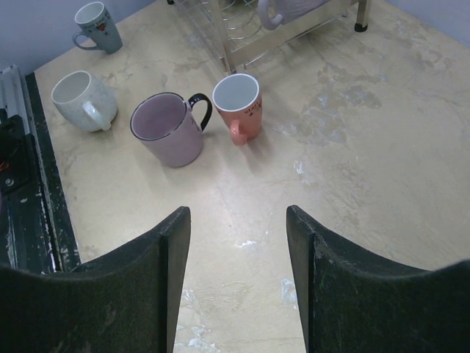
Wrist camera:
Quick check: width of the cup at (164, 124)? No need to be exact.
11cm.
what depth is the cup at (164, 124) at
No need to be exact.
47cm.
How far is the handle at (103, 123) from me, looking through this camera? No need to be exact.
50cm.
